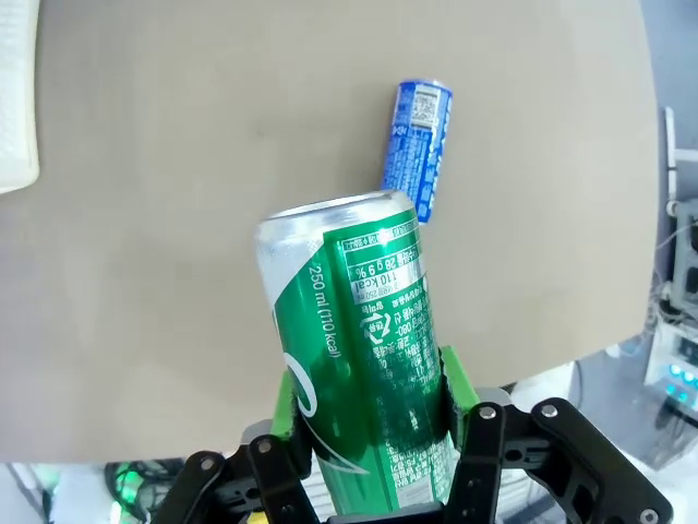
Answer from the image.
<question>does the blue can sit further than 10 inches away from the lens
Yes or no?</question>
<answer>yes</answer>
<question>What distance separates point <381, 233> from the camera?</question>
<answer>about 4.1 inches</answer>
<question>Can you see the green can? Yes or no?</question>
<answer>yes</answer>
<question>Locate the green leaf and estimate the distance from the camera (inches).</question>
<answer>This image doesn't seem to have a green leaf in it.</answer>
